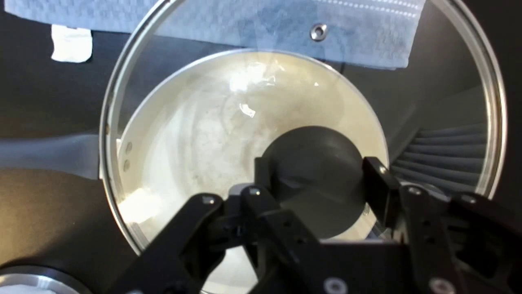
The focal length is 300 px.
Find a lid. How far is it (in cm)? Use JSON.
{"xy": [285, 44], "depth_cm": 33.4}
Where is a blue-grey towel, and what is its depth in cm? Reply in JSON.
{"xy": [372, 25], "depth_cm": 33.5}
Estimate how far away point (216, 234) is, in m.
0.114
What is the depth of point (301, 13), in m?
0.325
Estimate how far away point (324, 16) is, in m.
0.328
